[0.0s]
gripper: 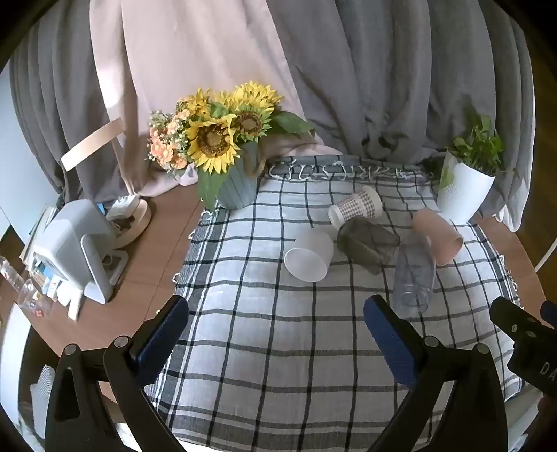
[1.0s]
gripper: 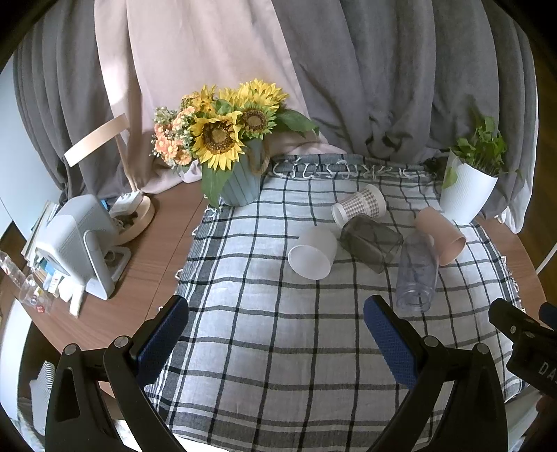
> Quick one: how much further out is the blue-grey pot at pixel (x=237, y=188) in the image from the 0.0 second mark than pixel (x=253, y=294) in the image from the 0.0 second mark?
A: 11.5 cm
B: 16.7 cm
A: 11.5 cm
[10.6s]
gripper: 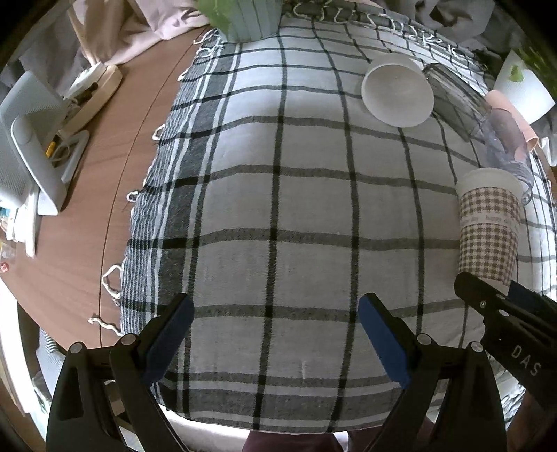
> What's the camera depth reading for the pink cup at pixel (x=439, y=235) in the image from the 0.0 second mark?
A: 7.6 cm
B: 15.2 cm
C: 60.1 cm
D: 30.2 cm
D: 30.2 cm
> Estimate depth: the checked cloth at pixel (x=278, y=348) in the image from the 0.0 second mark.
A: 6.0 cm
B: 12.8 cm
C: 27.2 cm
C: 27.2 cm
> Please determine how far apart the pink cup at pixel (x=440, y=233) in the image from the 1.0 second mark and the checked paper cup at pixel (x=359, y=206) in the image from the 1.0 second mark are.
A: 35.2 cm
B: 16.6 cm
B: 16.6 cm
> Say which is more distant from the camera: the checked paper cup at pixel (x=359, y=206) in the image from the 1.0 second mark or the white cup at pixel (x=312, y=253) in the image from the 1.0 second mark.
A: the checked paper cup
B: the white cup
A: the checked paper cup
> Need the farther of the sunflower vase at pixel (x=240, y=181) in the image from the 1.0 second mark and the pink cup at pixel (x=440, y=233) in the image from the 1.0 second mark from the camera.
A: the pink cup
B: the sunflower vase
B: the sunflower vase
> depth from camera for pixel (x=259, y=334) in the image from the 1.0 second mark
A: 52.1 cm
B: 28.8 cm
B: 28.8 cm
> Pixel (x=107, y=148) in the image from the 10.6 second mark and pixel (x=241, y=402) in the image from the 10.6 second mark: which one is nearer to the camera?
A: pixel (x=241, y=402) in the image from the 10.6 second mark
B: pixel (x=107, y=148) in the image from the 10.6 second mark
A: pixel (x=241, y=402) in the image from the 10.6 second mark
